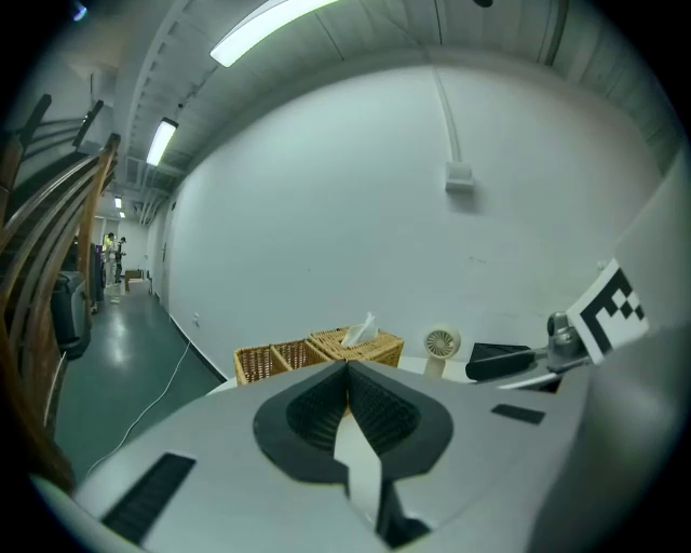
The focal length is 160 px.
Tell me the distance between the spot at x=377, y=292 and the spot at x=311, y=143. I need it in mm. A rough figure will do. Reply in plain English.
Taking depth into account, the spot at x=377, y=292 and the spot at x=311, y=143 are 827mm apart.
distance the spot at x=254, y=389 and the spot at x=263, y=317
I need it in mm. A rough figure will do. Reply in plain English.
The segment joining the spot at x=254, y=389 and the spot at x=263, y=317 has a length of 827mm.
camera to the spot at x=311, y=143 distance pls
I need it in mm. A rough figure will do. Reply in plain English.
The spot at x=311, y=143 lies at roughly 705mm from the camera.
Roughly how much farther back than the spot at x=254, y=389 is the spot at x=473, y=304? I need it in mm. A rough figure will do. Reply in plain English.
The extra depth of the spot at x=473, y=304 over the spot at x=254, y=389 is 356mm.
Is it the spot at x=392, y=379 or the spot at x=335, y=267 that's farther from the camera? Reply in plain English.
Of the pair the spot at x=392, y=379 and the spot at x=335, y=267, the one farther out is the spot at x=335, y=267.
